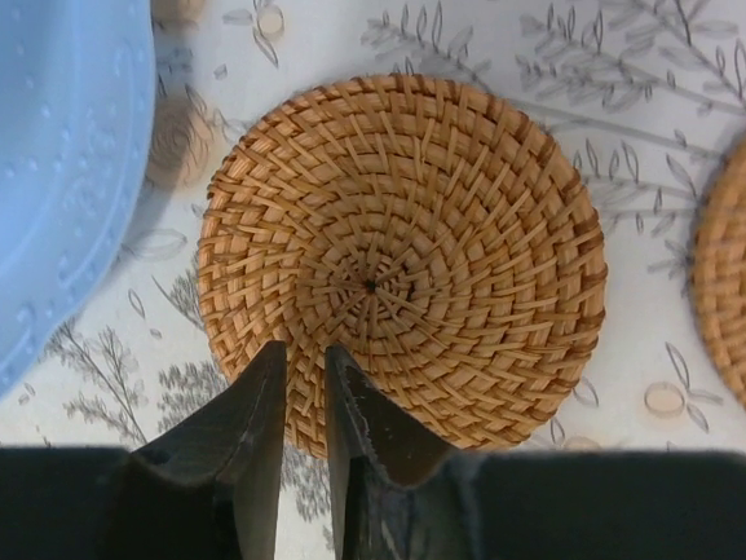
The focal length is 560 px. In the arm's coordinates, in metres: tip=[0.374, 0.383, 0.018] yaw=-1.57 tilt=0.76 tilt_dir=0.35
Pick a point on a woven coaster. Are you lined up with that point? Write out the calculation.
Woven coaster: pixel (404, 234)
Going straight down, the gripper lands at: (310, 349)
Error right in the picture ~ 0.025 m
Error up in the picture ~ 0.032 m
Picture right, in the arm's axes = (cos(yaw), sin(yaw)) = (cos(-1.57), sin(-1.57)) = (0.001, -1.000)
Picture up, in the arm's axes = (-sin(yaw), cos(yaw)) = (1.000, 0.001)
Move = error right * picture right + error up * picture up = 0.025 * (0.001, -1.000) + 0.032 * (1.000, 0.001) = (0.032, -0.025) m
Target = tip + move = (0.374, 0.383) + (0.032, -0.025) = (0.406, 0.358) m
Length of the move = sqrt(0.032**2 + (-0.025)**2) = 0.041 m
Lined up (within 0.02 m)? 0.041 >= 0.02, so no
